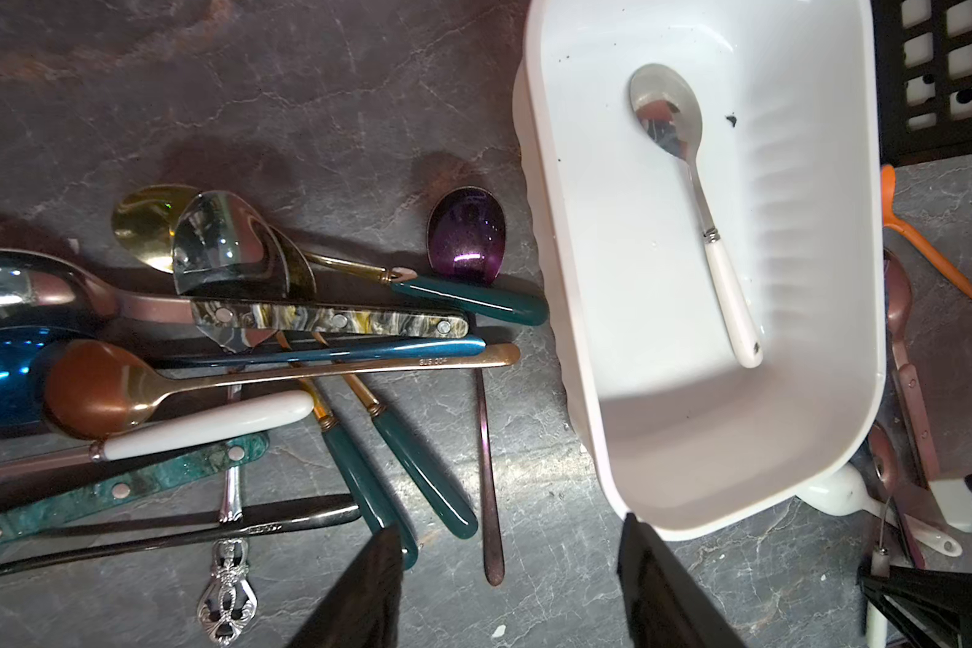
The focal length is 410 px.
Suppose the picture is shown in a mirror. Does the spoon at <663, 99> then appear on the left? yes
Which half, top or bottom, does the white storage box at <704, 434> occupy after the frame is given a three-quarter turn anticlockwise? bottom
